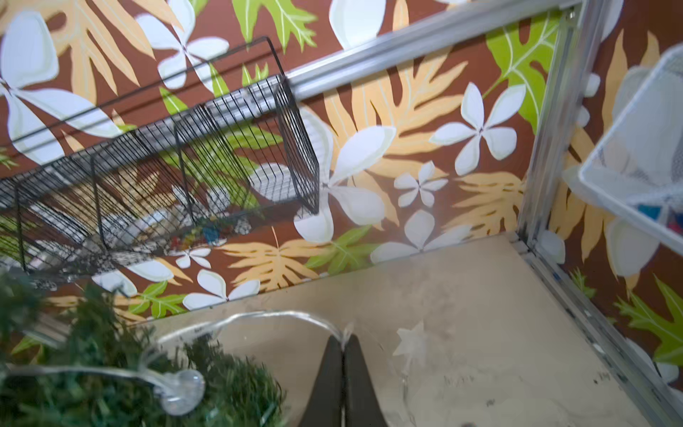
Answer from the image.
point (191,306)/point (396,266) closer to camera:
point (396,266)
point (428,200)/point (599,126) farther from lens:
point (428,200)
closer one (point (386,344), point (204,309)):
point (386,344)
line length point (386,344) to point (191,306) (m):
0.521
